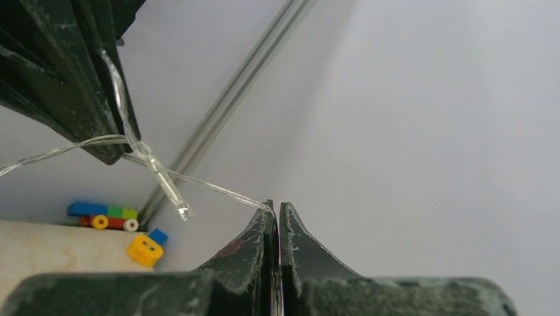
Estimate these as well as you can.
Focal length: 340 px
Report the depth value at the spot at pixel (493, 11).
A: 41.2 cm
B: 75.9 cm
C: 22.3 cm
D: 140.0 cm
A
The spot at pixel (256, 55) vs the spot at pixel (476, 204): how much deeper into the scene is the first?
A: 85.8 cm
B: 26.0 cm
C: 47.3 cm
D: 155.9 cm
B
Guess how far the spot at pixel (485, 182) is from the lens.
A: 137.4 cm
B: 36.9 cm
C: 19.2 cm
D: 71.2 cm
B
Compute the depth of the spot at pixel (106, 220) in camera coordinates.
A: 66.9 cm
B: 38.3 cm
A
